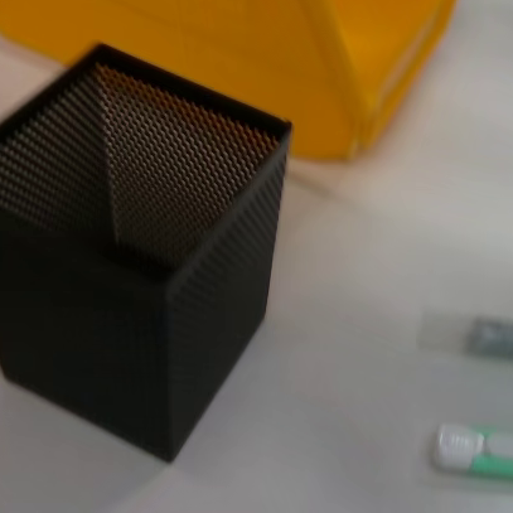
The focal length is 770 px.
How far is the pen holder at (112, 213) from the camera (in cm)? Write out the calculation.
Physical size ≈ 12.2 cm
Edge pixels: (27, 387), (185, 81)
Apparent size = √((185 − 27)² + (387 − 81)²) = 344 px
Distance = focal length × physical size ÷ apparent size = 770 × 12.2 ÷ 344 = 27.3 cm
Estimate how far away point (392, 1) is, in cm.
43.1
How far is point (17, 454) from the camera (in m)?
0.268
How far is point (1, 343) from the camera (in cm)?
25.6
